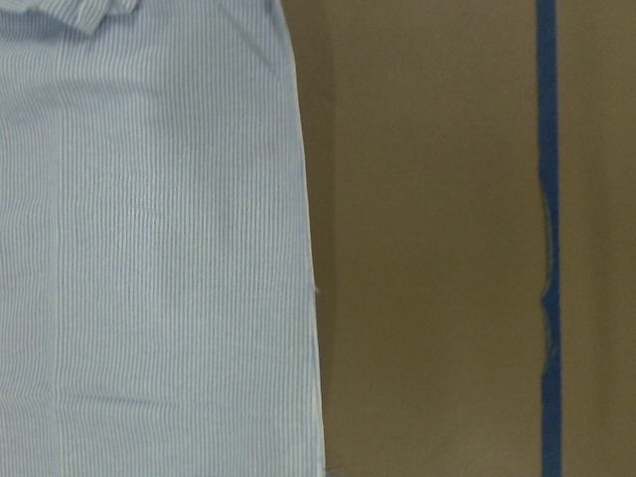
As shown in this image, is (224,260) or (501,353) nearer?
(501,353)

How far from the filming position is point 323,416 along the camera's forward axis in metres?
0.25

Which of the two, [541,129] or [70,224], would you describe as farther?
[70,224]

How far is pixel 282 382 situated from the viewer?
25.3 cm

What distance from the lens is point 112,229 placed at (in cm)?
26.9

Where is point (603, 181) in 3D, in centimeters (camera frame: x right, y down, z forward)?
(14.3, -2.8, 23.1)

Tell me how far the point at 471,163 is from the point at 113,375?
234 millimetres

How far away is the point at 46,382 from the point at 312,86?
0.23m

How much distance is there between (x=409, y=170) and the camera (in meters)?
0.24

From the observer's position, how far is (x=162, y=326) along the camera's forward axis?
10.38 inches

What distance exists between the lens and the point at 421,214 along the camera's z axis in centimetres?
24.4

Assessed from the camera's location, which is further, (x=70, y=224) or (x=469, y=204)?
(x=70, y=224)

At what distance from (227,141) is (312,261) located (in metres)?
0.08

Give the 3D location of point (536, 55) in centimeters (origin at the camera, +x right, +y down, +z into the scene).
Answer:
(11.1, -9.3, 23.5)

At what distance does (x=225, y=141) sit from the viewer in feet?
0.85

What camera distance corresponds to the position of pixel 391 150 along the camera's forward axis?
24.6cm

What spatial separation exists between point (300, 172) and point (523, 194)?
0.12 metres

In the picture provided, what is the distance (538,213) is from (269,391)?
0.17 m

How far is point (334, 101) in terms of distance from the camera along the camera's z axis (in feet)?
0.82

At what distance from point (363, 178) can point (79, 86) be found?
175 mm

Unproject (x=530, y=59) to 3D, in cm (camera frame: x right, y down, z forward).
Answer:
(10.8, -9.1, 23.6)
